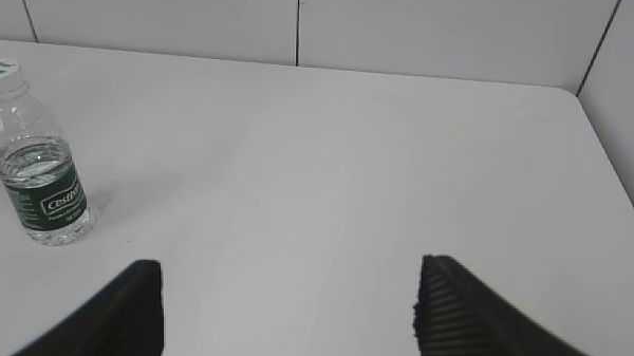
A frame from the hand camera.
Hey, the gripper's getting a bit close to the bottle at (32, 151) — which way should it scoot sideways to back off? right
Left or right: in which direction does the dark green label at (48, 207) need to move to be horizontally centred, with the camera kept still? right
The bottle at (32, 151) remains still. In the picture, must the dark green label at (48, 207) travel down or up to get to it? up
